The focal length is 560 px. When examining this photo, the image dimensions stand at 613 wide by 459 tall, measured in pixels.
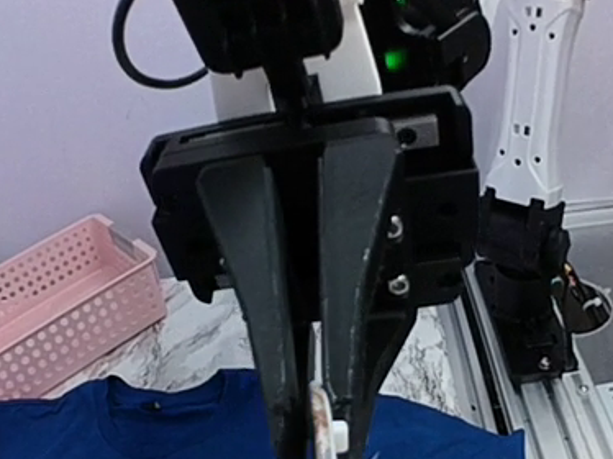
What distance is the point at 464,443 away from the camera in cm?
42.0

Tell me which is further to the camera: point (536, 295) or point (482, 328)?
point (482, 328)

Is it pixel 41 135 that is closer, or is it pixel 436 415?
pixel 436 415

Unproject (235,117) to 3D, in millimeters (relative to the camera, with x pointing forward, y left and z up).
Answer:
(173, 22, 35)

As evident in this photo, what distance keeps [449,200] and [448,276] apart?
25 millimetres

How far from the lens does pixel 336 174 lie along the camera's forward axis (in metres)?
0.138

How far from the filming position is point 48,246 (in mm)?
724

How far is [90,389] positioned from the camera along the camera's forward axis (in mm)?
546

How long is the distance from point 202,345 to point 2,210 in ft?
1.436

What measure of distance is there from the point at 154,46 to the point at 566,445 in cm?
63.0

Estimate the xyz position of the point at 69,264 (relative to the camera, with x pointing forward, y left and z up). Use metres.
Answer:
(0.749, 0.338, -0.047)

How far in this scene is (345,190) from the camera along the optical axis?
0.444 feet

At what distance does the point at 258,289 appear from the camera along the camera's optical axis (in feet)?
0.409

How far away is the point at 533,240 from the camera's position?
0.466 meters

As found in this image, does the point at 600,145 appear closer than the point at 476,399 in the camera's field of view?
No

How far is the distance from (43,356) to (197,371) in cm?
17.3

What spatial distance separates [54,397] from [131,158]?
0.336 meters

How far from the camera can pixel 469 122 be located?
0.517 ft

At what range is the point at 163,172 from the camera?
15.4 centimetres

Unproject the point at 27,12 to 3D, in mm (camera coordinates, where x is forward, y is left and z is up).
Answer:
(638, 367, 288)

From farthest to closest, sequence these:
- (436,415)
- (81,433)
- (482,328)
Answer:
(482,328) > (81,433) > (436,415)

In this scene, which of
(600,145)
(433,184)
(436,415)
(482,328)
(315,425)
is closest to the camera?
(315,425)

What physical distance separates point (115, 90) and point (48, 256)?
247mm
